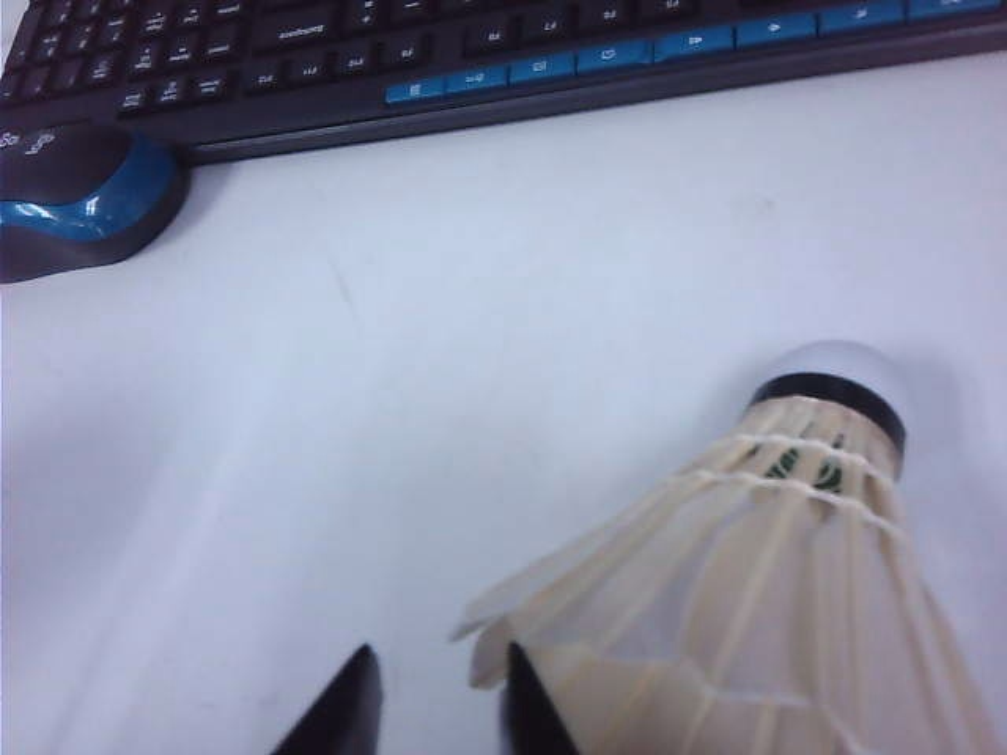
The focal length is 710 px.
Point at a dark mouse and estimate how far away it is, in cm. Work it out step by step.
Pixel: (88, 192)
Opposite edges: (80, 124), (98, 264)
Size in the image = √((98 − 80)² + (264 − 124)²) = 141 px
True size ≈ 5.0 cm
Distance = focal length × true size / size in the image = 710 × 5.0 / 141 = 25.2 cm
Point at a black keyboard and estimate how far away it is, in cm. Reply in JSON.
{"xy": [228, 79], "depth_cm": 27.0}
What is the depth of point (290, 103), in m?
0.26
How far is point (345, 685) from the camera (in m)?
0.08
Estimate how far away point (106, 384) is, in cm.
21.7
